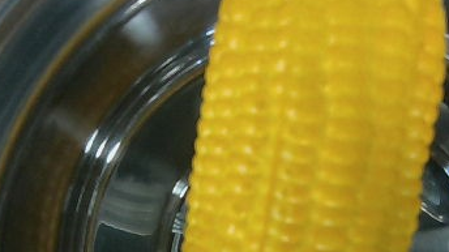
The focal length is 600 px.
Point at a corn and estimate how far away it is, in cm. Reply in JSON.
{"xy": [323, 93], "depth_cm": 10.8}
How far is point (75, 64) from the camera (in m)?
0.182
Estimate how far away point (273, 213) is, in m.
0.112
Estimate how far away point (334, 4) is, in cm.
10.9
